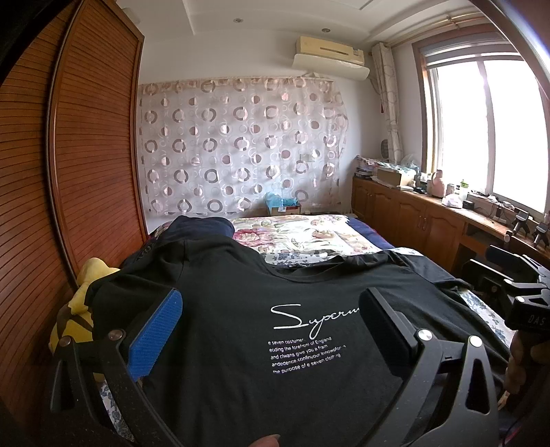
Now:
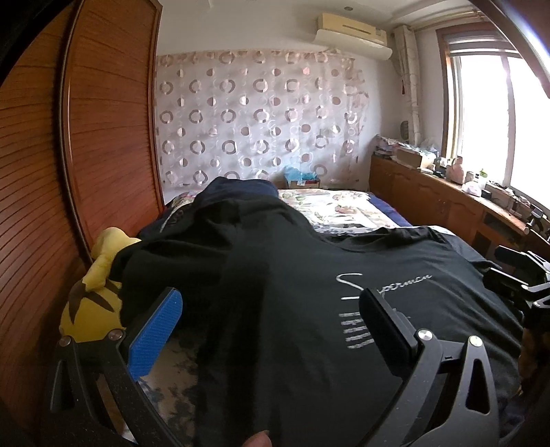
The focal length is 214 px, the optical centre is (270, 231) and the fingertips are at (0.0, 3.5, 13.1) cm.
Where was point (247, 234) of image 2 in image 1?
[193, 271]
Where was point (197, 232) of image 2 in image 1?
[156, 268]
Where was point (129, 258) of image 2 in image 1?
[98, 289]
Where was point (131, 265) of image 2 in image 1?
[100, 295]
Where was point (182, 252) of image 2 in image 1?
[140, 286]
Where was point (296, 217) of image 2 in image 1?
[244, 253]
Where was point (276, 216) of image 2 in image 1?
[222, 253]
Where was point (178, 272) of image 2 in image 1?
[138, 303]
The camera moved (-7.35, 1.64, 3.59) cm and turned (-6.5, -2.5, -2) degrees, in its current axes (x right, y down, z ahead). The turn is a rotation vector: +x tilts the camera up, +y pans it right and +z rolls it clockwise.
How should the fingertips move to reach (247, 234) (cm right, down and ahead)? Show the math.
In image 1: (193, 271)
Lens distortion: too large to triangulate
Estimated depth ≈ 26.1 cm
Right of the camera = (x − centre x) × depth ÷ focal length = (247 − 270) × 26.1 ÷ 214 = -2.8 cm
Down from the camera = (y − centre y) × depth ÷ focal length = (234 − 231) × 26.1 ÷ 214 = 0.4 cm
From the fingertips = (right, down, depth) − fingertips = (-2.8, 0.4, 26.1) − (0.0, 3.5, 13.1) = (-2.8, -3.1, 13.0) cm
Would the fingertips close on that exact spot? no
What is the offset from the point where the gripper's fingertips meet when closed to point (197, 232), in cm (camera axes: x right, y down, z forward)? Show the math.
In image 1: (156, 268)
Lens distortion: too large to triangulate
Estimated depth ≈ 26.6 cm
Right of the camera ≈ -9.5 cm
Down from the camera ≈ 0.2 cm
From the fingertips = (right, down, depth) − fingertips = (-9.5, 0.2, 26.6) − (0.0, 3.5, 13.1) = (-9.5, -3.3, 13.5) cm
Would the fingertips close on that exact spot? no
